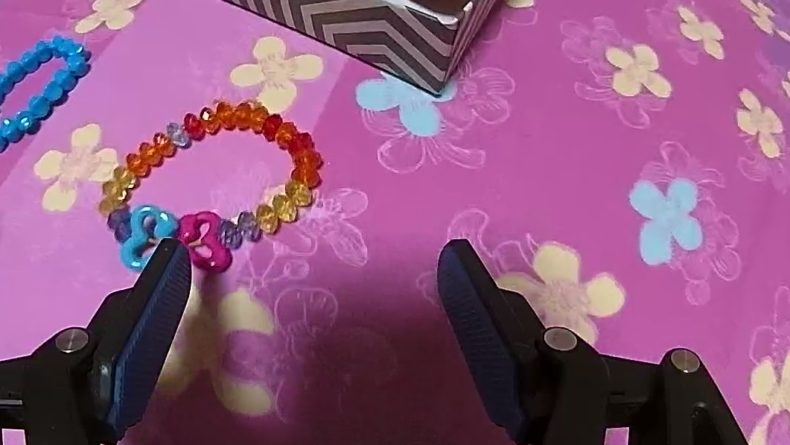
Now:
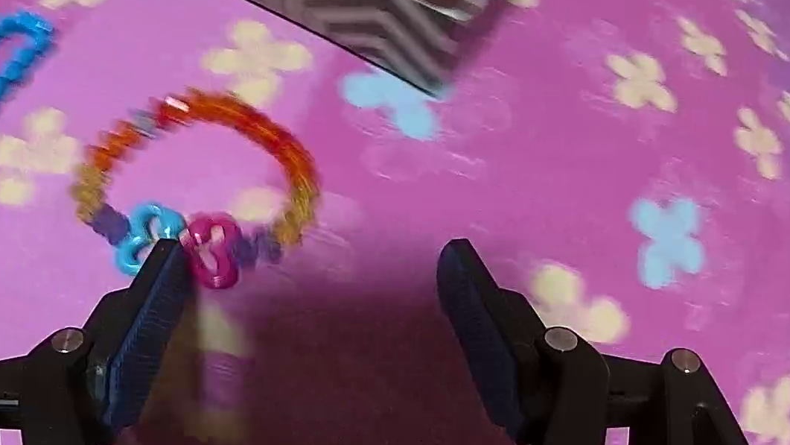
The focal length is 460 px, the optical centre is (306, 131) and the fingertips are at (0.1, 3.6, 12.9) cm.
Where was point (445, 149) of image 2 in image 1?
[447, 143]
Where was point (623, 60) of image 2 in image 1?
[618, 51]
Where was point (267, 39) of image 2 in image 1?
[285, 52]
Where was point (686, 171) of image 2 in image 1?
[683, 153]
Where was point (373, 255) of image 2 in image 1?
[382, 241]
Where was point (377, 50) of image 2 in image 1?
[385, 57]
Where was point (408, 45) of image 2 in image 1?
[412, 51]
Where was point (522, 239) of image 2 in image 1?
[522, 223]
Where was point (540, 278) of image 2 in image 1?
[540, 258]
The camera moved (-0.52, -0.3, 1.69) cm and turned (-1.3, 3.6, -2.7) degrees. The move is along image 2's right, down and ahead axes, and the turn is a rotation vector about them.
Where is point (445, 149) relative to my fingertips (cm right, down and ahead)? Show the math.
Same point in image 1: (447, 143)
Lens distortion: small
With the camera's turn undone = (447, 143) rotated by (1.3, -3.6, 2.7) degrees = (415, 138)
Disparity in x = 415 − 445 = -30 px
Pixels from centre = 415 − 306 = 109 px
Depth = (focal length × move right − pixels from centre × move ahead) ÷ disparity = (460 × (-0.52) − 109 × 1.69) ÷ (-30) = (-239.2 − 184.21) ÷ (-30) = -423.41 ÷ (-30) = 14.1 cm
Right of the camera = (x − centre x) × depth ÷ focal length = (445 − 306) × 14.1 ÷ 460 = 4.3 cm
Down from the camera = (y − centre y) × depth ÷ focal length = (149 − 131) × 14.1 ÷ 460 = 0.6 cm
From the fingertips = (right, down, depth) − fingertips = (4.3, 0.6, 14.1) − (0.1, 3.6, 12.9) = (4.2, -3.0, 1.2) cm
Is that point where the fingertips would close? no
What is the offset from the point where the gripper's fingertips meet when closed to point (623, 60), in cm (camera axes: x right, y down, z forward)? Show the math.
Same point in image 1: (618, 51)
Lens distortion: large, but it has little effect on this depth
With the camera's turn undone = (618, 51) rotated by (1.3, -3.6, 2.7) degrees = (582, 57)
Disparity in x = 582 − 623 = -41 px
Pixels from centre = 582 − 306 = 276 px
Depth = (focal length × move right − pixels from centre × move ahead) ÷ disparity = (460 × (-0.52) − 276 × 1.69) ÷ (-41) = (-239.2 − 466.44) ÷ (-41) = -705.64 ÷ (-41) = 17.2 cm
Right of the camera ≈ 14.5 cm
Down from the camera ≈ -3.3 cm
From the fingertips = (right, down, depth) − fingertips = (14.5, -3.3, 17.2) − (0.1, 3.6, 12.9) = (14.4, -6.9, 4.3) cm
Is that point where the fingertips would close? no
